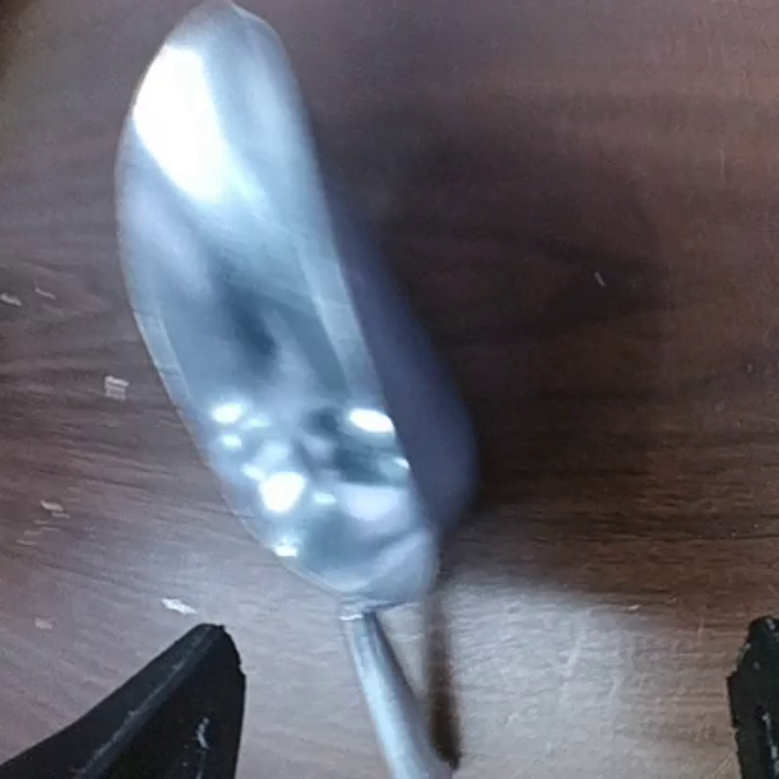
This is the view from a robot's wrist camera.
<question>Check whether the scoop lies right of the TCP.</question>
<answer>No.</answer>
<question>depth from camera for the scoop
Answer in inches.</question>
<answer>4</answer>
